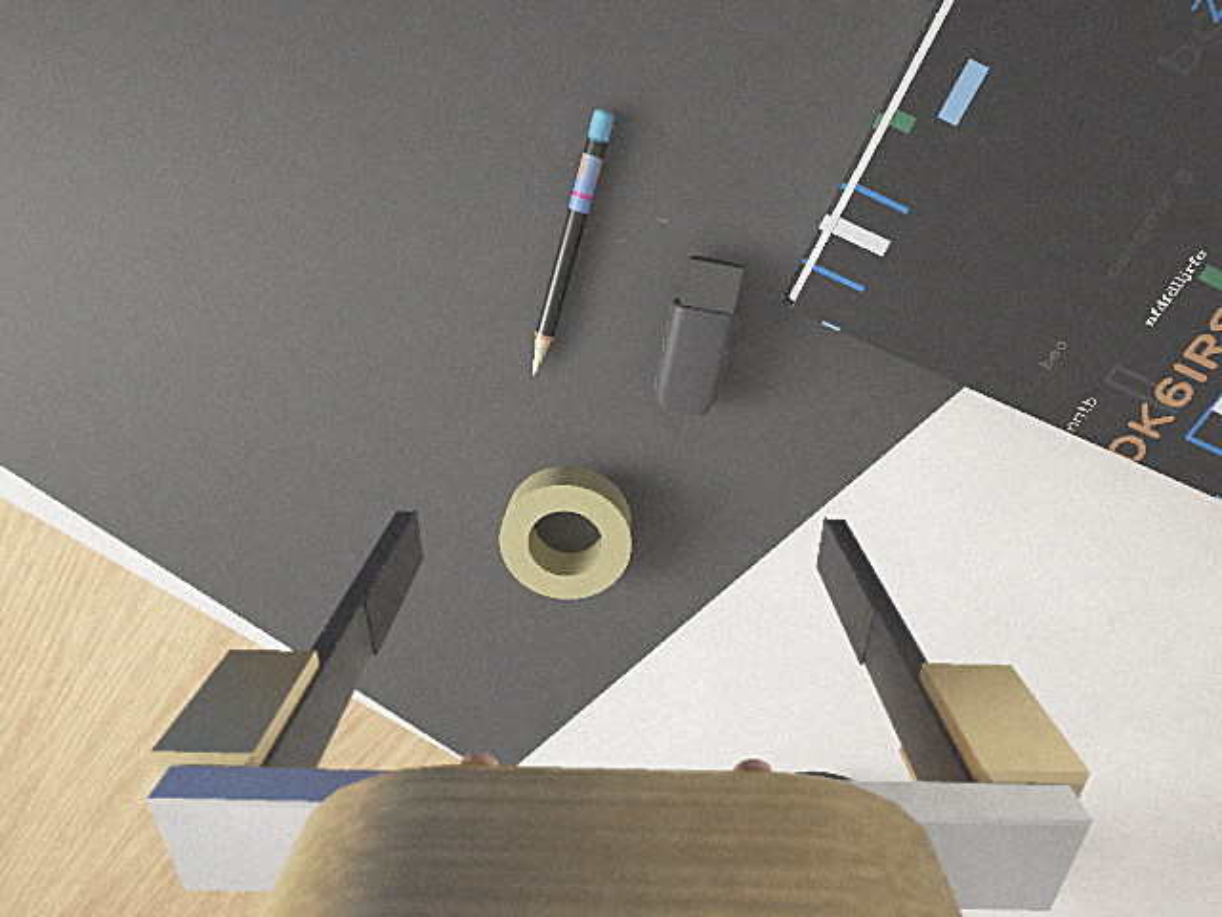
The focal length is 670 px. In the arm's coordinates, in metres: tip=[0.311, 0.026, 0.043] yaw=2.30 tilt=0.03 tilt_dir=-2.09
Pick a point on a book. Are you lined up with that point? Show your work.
Book: pixel (1047, 220)
Where the gripper would land: (624, 383)
Gap right in the image ≈ 0.143 m
Gap up in the image ≈ 0.065 m
Image right, in the arm's axes = (cos(yaw), sin(yaw)) = (cos(2.30), sin(2.30)) = (-0.666, 0.746)
Image up, in the arm's axes = (-sin(yaw), cos(yaw)) = (-0.746, -0.666)
Move = gap right * image right + gap up * image up = 0.143 * (-0.666, 0.746) + 0.065 * (-0.746, -0.666) = (-0.144, 0.063) m
New position = tip + move = (0.311, 0.026) + (-0.144, 0.063) = (0.167, 0.089) m
Distance to move = sqrt((-0.144)^2 + 0.063^2) = 0.157 m
Lined up (within 0.02 m)? 0.157 >= 0.02, so no
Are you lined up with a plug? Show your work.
Plug: pixel (697, 337)
Where the gripper would land: (624, 383)
Gap right in the image ≈ 0.028 m
Gap up in the image ≈ 0.024 m
Image right, in the arm's axes = (cos(yaw), sin(yaw)) = (cos(2.30), sin(2.30)) = (-0.666, 0.746)
Image up, in the arm's axes = (-sin(yaw), cos(yaw)) = (-0.746, -0.666)
Move = gap right * image right + gap up * image up = 0.028 * (-0.666, 0.746) + 0.024 * (-0.746, -0.666) = (-0.037, 0.005) m
New position = tip + move = (0.311, 0.026) + (-0.037, 0.005) = (0.274, 0.031) m
Distance to move = sqrt((-0.037)^2 + 0.005^2) = 0.037 m
Lined up (within 0.02 m)? 0.037 >= 0.02, so no
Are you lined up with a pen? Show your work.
Pen: pixel (573, 230)
Where the gripper would land: (624, 383)
Gap right in the image ≈ -0.019 m
Gap up in the image ≈ 0.060 m
Image right, in the arm's axes = (cos(yaw), sin(yaw)) = (cos(2.30), sin(2.30)) = (-0.666, 0.746)
Image up, in the arm's axes = (-sin(yaw), cos(yaw)) = (-0.746, -0.666)
Move = gap right * image right + gap up * image up = -0.019 * (-0.666, 0.746) + 0.060 * (-0.746, -0.666) = (-0.032, -0.054) m
New position = tip + move = (0.311, 0.026) + (-0.032, -0.054) = (0.279, -0.028) m
Distance to move = sqrt((-0.032)^2 + (-0.054)^2) = 0.063 m
Lined up (within 0.02 m)? 0.063 >= 0.02, so no
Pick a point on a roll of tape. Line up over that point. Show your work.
Roll of tape: pixel (556, 564)
Where the gripper would land: (624, 383)
Gap right in the image ≈ -0.029 m
Gap up in the image ≈ -0.080 m
Image right, in the arm's axes = (cos(yaw), sin(yaw)) = (cos(2.30), sin(2.30)) = (-0.666, 0.746)
Image up, in the arm's axes = (-sin(yaw), cos(yaw)) = (-0.746, -0.666)
Move = gap right * image right + gap up * image up = -0.029 * (-0.666, 0.746) + (-0.080) * (-0.746, -0.666) = (0.079, 0.032) m
New position = tip + move = (0.311, 0.026) + (0.079, 0.032) = (0.390, 0.058) m
Distance to move = sqrt(0.079^2 + 0.032^2) = 0.085 m
Lined up already (within 0.02 m)? 0.085 >= 0.02, so no
